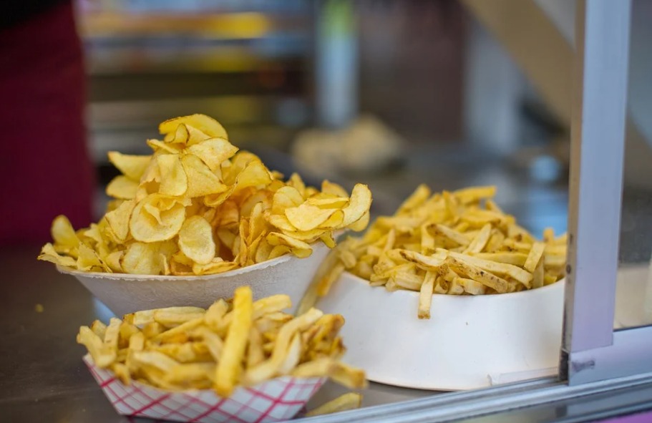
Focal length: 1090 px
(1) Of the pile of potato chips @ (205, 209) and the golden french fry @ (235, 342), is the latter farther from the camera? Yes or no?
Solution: no
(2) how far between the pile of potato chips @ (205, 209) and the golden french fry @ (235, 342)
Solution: 7 inches
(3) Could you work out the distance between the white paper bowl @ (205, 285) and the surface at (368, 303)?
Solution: 6 inches
